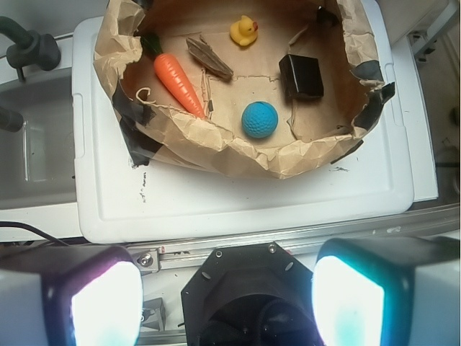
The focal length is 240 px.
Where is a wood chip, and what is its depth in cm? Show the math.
Position in the image: (209, 58)
Endpoints: (189, 37), (228, 81)
Apparent size = sqrt((228 - 189)^2 + (81 - 37)^2) = 59 px
Actual size ≈ 6.8 cm
Distance = focal length * actual size / apparent size = 240 * 6.8 / 59 = 27.7 cm
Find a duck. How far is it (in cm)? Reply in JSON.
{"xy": [243, 30], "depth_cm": 27.8}
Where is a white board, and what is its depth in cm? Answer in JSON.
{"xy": [238, 201], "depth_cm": 28.2}
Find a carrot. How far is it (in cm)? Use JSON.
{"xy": [178, 83], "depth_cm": 27.1}
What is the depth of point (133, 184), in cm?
28.8
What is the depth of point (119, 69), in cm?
16.6
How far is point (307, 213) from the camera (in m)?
0.279
